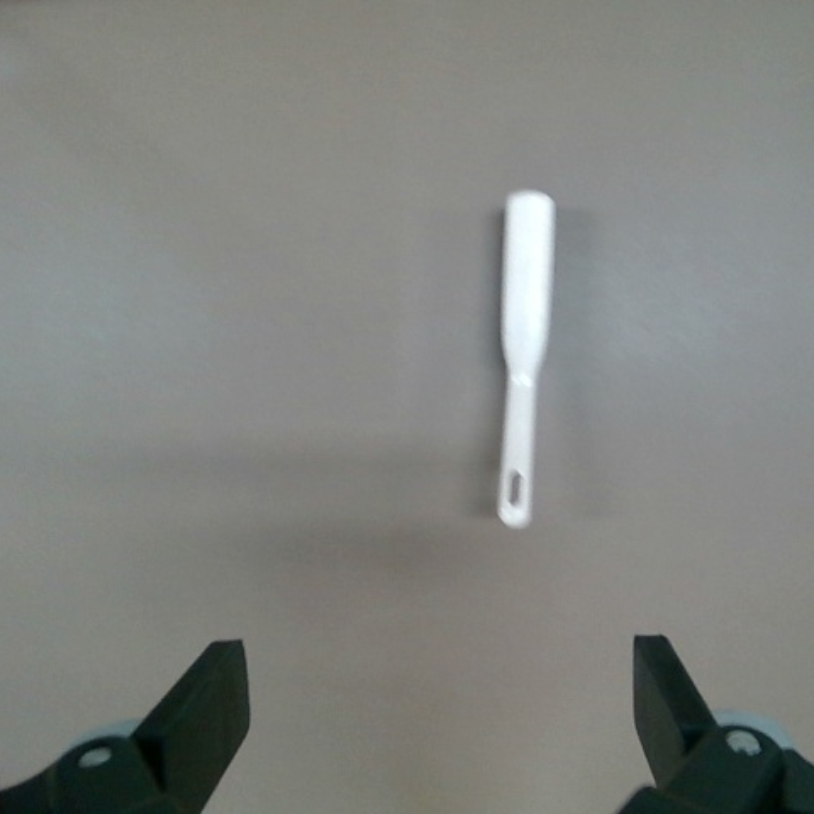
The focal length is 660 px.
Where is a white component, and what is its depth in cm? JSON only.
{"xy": [531, 211], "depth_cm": 54.1}
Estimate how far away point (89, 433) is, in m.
0.627
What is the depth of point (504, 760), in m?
0.627
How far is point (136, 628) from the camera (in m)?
0.638
